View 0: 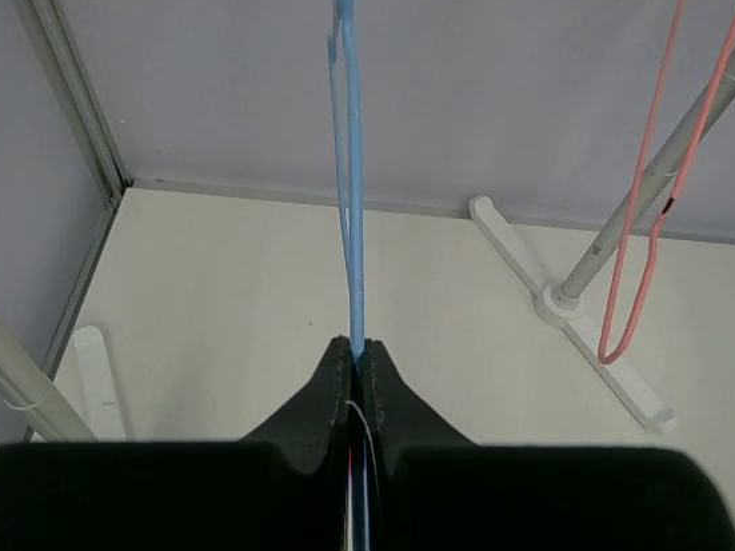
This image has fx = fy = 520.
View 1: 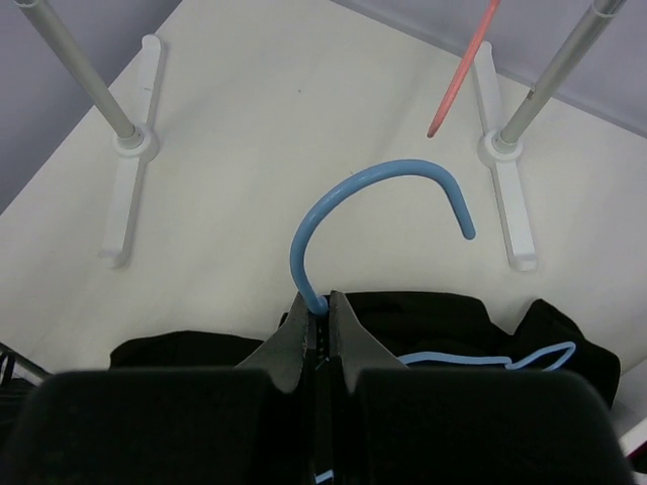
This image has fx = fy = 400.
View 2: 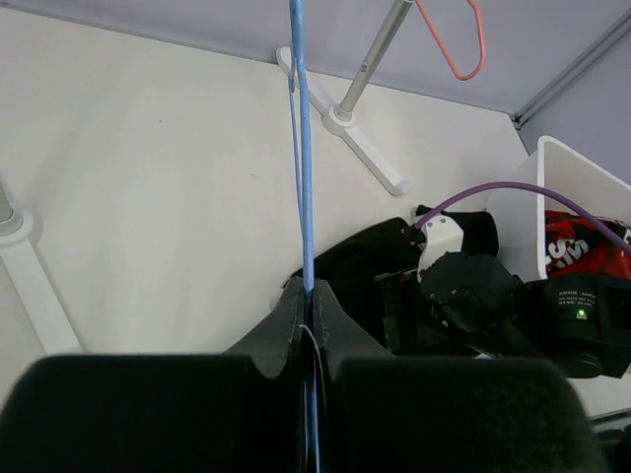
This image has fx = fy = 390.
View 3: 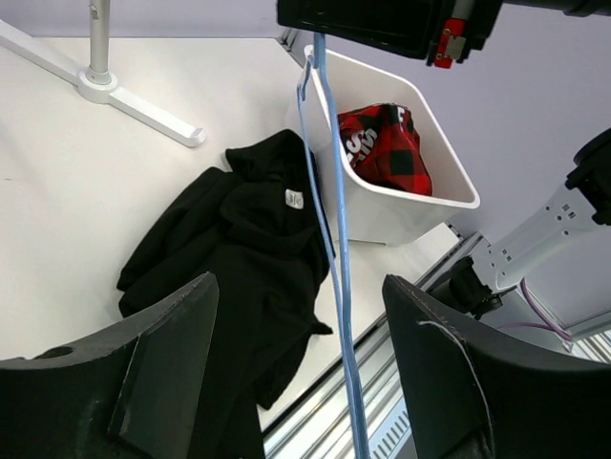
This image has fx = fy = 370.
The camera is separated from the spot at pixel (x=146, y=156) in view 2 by 55.0 cm.
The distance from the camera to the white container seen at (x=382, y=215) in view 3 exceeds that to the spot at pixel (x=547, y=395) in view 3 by 52.7 cm.
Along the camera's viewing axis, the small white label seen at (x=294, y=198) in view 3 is 58.2 cm out.
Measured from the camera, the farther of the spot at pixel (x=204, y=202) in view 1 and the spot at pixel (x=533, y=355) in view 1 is the spot at pixel (x=204, y=202) in view 1.
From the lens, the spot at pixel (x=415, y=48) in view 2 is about 79.6 cm away.
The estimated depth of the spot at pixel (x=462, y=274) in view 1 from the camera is 53.7 cm.
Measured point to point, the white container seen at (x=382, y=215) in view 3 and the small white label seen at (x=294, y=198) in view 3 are 13.9 cm apart.
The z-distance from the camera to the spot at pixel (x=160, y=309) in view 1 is 51.4 cm.
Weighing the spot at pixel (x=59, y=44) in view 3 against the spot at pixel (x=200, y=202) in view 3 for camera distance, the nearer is the spot at pixel (x=200, y=202) in view 3.
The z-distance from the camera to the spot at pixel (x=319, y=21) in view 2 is 70.8 cm.
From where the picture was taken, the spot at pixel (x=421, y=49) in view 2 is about 80.1 cm away.
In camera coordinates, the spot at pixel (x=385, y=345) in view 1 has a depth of 45.7 cm.
